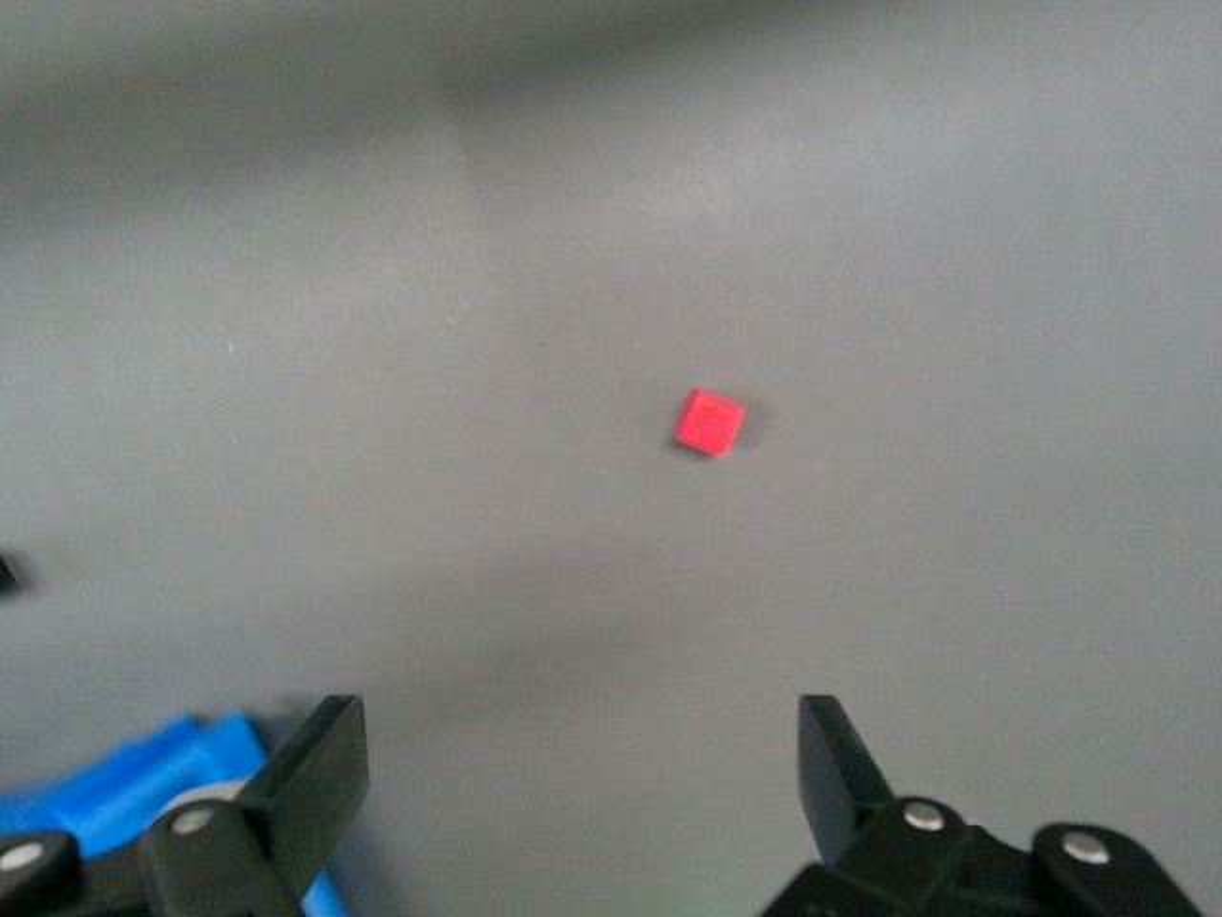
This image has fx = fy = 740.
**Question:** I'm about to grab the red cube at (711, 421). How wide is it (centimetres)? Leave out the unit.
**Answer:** 4.2

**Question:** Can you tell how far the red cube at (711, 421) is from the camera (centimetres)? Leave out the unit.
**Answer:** 53.9

